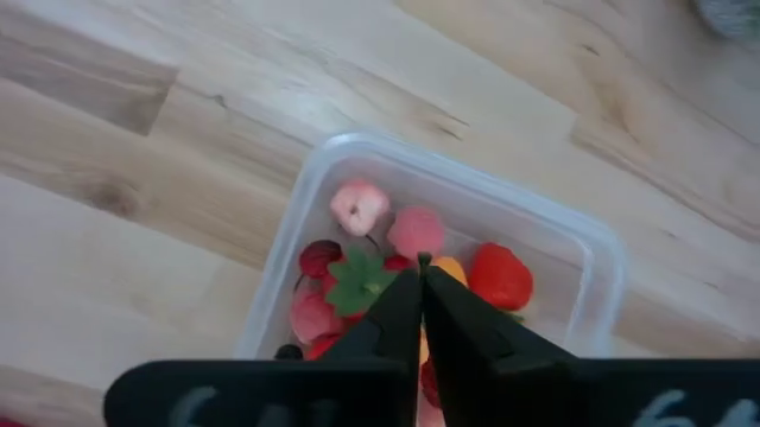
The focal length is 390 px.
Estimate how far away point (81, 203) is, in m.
0.195
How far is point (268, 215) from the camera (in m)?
0.217
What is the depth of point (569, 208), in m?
0.265
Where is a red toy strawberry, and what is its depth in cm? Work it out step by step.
Location: (500, 273)
Opposite edges: (472, 263), (531, 292)
Size in the image = sqrt((531 - 472)**2 + (292 - 263)**2) = 66 px
True size ~ 3.8 cm
Depth = focal length * true size / size in the image = 390 * 3.8 / 66 = 22.5 cm
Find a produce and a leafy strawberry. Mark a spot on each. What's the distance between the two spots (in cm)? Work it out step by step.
Produce: at (416, 233), depth ~ 20.5 cm
Leafy strawberry: at (360, 273), depth ~ 19.4 cm
Gap across the image ~ 3.5 cm
Depth gap = 20.5 - 19.4 = 1.1 cm
Straight-line distance = sqrt(gap across the image**2 + depth gap**2) = sqrt(3.5**2 + 1.1**2) = 3.7 cm
